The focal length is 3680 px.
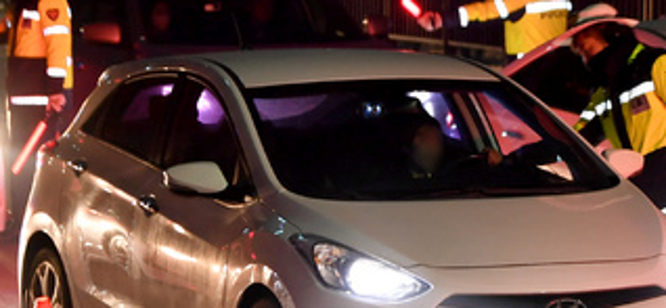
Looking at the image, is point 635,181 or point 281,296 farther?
point 635,181

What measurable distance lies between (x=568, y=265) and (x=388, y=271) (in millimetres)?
618

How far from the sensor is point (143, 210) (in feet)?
45.1

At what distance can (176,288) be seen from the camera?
13356mm

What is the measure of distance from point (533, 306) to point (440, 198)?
112 cm

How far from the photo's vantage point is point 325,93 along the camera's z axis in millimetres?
13849

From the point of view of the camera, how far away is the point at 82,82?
24.2 metres

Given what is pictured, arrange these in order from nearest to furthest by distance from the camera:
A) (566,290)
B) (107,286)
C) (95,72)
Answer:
(566,290) → (107,286) → (95,72)

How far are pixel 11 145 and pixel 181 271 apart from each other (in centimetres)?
1246

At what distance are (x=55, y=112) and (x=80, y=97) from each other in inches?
8.9

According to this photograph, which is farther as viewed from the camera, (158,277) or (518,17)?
(518,17)

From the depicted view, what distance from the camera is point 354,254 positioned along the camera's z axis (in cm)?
1208

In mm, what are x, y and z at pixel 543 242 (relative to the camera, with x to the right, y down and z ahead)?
(705, 295, 12324)

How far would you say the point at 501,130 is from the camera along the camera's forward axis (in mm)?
15490

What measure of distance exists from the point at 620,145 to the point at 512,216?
3.87m

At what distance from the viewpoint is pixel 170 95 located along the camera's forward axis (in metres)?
14.5

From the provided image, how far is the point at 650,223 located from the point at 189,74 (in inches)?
90.6

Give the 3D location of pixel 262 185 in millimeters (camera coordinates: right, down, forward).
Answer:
(-245, 110, 12901)

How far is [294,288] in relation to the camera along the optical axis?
12.0m

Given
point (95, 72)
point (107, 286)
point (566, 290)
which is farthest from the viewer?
point (95, 72)

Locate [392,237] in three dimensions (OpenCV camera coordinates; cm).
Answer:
(20, 28, 1219)

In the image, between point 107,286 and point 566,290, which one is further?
point 107,286

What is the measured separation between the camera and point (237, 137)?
44.2ft
